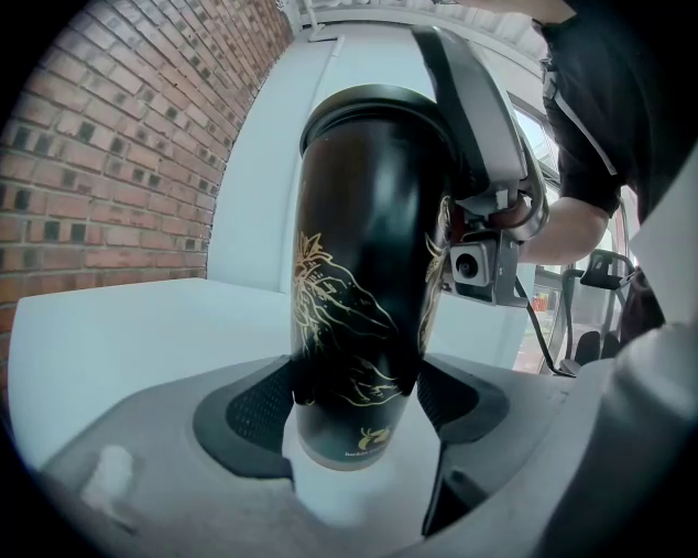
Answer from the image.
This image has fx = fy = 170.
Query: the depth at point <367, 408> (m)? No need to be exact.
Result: 0.08m
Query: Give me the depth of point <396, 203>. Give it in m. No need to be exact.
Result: 0.06m
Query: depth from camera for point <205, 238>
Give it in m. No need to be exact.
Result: 0.57m
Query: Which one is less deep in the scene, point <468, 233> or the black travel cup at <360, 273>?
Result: the black travel cup at <360, 273>
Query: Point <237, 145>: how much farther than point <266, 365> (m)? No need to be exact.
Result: 0.47m
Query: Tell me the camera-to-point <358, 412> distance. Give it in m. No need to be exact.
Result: 0.08m
